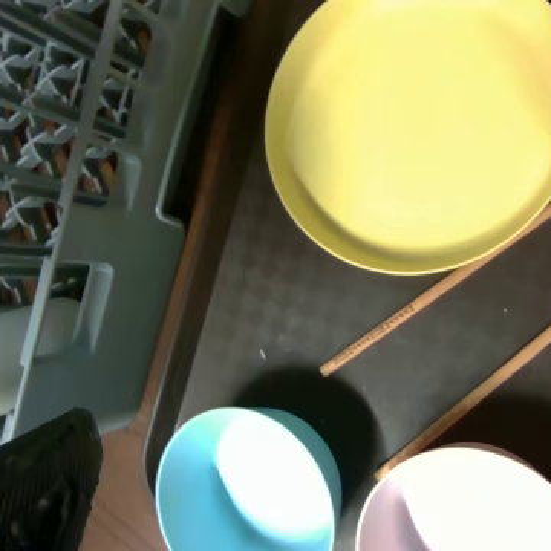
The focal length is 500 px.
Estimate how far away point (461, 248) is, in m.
0.290
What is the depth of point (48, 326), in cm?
30.0
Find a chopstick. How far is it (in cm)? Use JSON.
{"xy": [542, 342], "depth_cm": 27.6}
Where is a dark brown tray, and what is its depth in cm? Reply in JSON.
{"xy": [276, 299], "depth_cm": 33.4}
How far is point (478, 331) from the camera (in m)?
0.290
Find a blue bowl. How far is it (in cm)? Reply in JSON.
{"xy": [248, 495], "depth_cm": 33.7}
